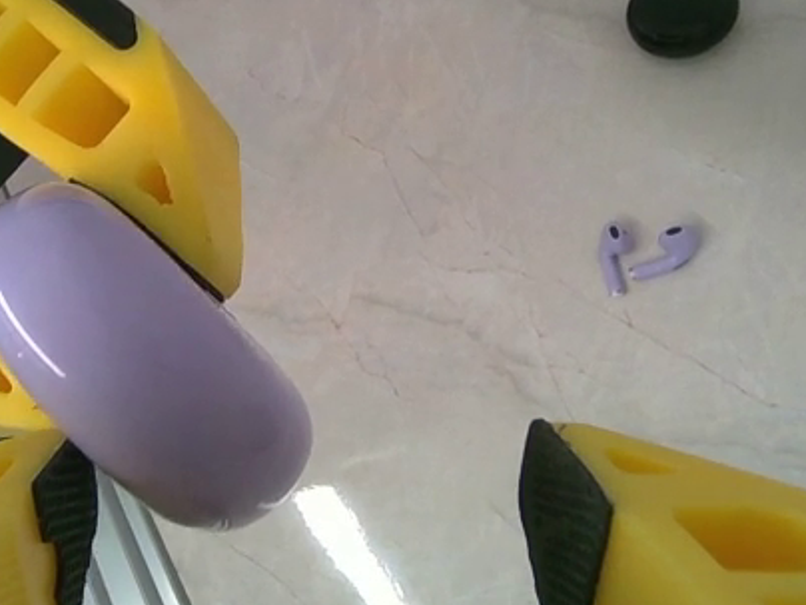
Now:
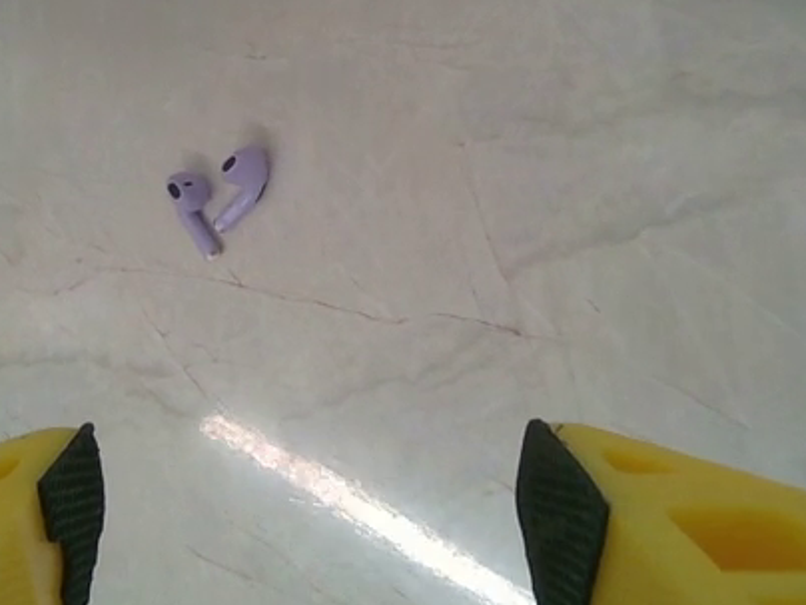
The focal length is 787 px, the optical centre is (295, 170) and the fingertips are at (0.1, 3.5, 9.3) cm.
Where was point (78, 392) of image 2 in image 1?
[439, 349]
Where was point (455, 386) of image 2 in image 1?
[805, 473]
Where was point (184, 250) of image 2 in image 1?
[589, 280]
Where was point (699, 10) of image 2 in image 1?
out of view
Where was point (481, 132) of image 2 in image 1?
out of view
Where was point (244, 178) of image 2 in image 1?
[674, 247]
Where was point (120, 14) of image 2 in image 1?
[602, 96]
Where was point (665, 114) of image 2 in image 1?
out of view
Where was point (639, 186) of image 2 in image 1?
out of view
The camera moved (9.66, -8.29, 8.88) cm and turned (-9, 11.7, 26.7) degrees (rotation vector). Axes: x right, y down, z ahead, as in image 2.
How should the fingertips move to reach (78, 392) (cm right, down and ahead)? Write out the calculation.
Same point in image 1: (439, 349)
Lens distortion: small
Corrected for the turn = (439, 349) rotated by (9, -11.7, -26.7) degrees = (315, 180)
Disparity in x = 315 - 78 = 237 px
Pixels from centre = 315 - 295 = 20 px
Depth = (focal length * move right - pixels from centre * move ahead) / disparity = (787 * 9.66 - 20 * 8.88) / 237 = (7602.42 - 177.6) / 237 = 7424.82 / 237 = 31.3 cm
Right of the camera = (x - centre x) * depth / focal length = (78 - 295) * 31.3 / 787 = -8.6 cm
Down from the camera = (y - centre y) * depth / focal length = (392 - 170) * 31.3 / 787 = 8.8 cm
Offset = (right, down, depth) - fingertips = (-8.6, 8.8, 31.3) - (0.1, 3.5, 9.3) = (-8.7, 5.3, 22.0) cm
Would the fingertips close on that exact spot? no
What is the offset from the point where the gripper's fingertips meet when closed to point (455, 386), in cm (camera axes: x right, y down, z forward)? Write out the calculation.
Same point in image 1: (805, 473)
Lens distortion: small
Corrected for the turn = (805, 473) rotated by (9, -11.7, -26.7) degrees = (639, 128)
Disparity in y = 128 - 386 = -258 px
Pixels from centre = 128 - 170 = -42 px
Depth = (focal length * move down - pixels from centre * move ahead) / disparity = (787 * (-8.29) - (-42) * 8.88) / (-258) = (-6524.23 - (-372.96)) / (-258) = -6151.27 / (-258) = 23.8 cm
Right of the camera = (x - centre x) * depth / focal length = (455 - 295) * 23.8 / 787 = 4.8 cm
Down from the camera = (y - centre y) * depth / focal length = (386 - 170) * 23.8 / 787 = 6.5 cm
Offset = (right, down, depth) - fingertips = (4.8, 6.5, 23.8) - (0.1, 3.5, 9.3) = (4.7, 3.0, 14.5) cm
Would the fingertips close on that exact spot? no
